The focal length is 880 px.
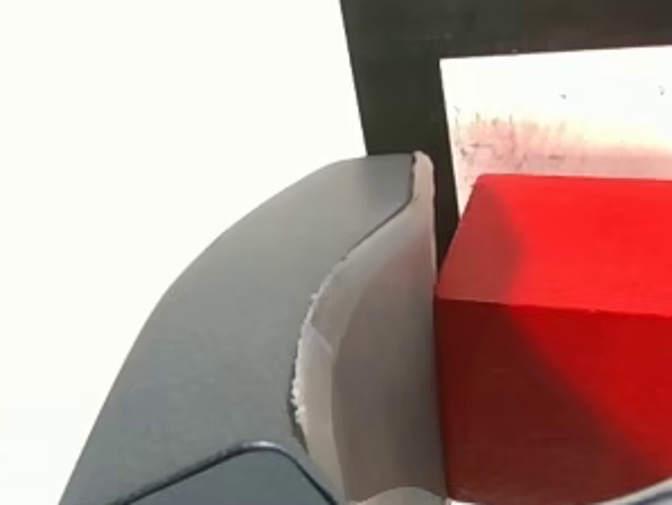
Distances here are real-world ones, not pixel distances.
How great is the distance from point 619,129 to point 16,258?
0.148m

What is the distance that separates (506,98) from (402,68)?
0.021 metres

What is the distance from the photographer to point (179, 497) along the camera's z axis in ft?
0.239

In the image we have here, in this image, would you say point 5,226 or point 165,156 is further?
point 5,226

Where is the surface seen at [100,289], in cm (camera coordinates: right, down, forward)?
(-5.7, 0.9, 22.4)

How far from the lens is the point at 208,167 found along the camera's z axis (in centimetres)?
19.6

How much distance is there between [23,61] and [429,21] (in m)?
0.090

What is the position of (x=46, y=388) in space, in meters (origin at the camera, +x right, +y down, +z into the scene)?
(-0.078, 0.037, 0.249)

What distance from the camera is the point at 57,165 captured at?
0.682 feet

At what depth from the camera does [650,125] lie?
162 mm

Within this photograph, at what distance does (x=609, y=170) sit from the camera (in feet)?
0.554

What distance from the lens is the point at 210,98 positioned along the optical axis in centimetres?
18.7

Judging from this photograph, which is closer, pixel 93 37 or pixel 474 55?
pixel 474 55

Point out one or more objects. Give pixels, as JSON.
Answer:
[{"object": "red cube", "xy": [582, 330]}]

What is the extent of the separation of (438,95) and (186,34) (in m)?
0.053

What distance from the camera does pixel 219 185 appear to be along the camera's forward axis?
0.648ft

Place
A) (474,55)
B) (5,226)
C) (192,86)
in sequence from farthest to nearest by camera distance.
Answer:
(5,226) → (192,86) → (474,55)

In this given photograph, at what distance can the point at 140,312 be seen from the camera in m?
0.225
